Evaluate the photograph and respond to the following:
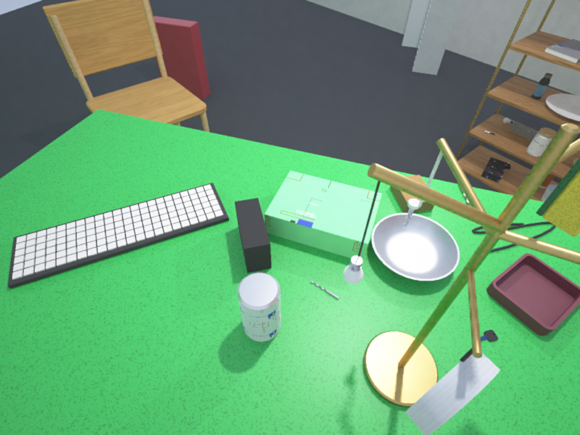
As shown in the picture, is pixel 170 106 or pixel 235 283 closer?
pixel 235 283

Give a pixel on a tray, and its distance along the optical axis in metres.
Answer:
(535,293), 0.645 metres

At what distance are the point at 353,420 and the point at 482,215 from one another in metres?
0.381

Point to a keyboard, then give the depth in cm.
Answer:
(112, 233), 71.6 cm

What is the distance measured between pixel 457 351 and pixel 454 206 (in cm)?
41.1

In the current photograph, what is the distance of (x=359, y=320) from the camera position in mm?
608

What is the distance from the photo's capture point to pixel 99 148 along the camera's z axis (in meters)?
0.948

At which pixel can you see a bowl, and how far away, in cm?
(415,247), 71.7 cm

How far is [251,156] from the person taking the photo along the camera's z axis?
931 millimetres

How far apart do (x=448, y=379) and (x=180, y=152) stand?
0.854 metres

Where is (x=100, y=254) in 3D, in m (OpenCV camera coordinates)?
(-0.385, 0.076, 0.682)

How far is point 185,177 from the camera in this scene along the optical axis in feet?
2.852

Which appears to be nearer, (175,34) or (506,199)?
(506,199)

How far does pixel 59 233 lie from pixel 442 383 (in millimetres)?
764

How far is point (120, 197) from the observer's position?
81.6 centimetres

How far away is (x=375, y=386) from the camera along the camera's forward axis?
0.520 m

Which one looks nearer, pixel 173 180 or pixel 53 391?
pixel 53 391

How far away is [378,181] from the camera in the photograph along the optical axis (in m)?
0.262

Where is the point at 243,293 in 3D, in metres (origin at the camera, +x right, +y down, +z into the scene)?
(-0.069, 0.115, 0.504)

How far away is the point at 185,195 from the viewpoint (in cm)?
79.9
